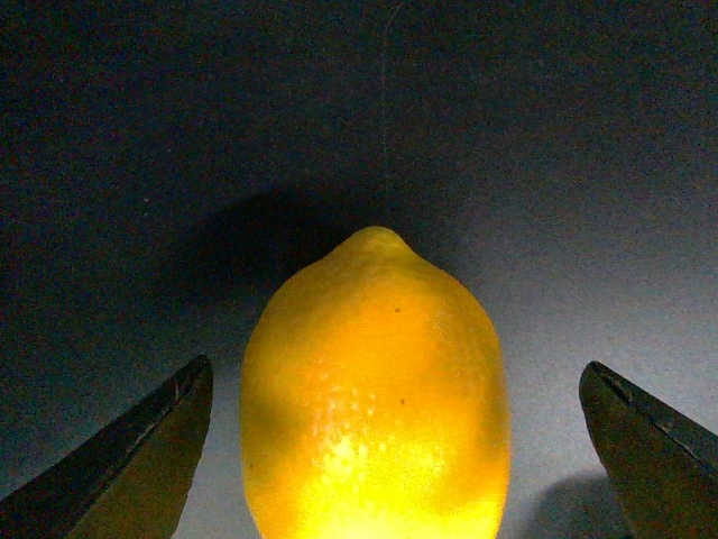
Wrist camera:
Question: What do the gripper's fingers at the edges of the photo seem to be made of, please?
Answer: Black ridged material, possibly rubber or plastic

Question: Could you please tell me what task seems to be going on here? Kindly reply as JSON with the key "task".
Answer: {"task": "moving the gripper up to a rounded object, perhaps to grasp it"}

Question: Please determine how far apart point (484,499) and point (440,427) are. In m, please.
Answer: Roughly 0.019 m in a straight line.

Question: Looking at this photo, is the lemon at (377,394) farther from the camera than point (493,27)? Write 1 for yes and 0 for no.
Answer: 0

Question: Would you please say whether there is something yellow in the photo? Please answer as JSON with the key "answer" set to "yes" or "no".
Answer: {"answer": "yes"}

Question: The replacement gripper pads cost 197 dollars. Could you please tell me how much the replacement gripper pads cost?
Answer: 197 dollars

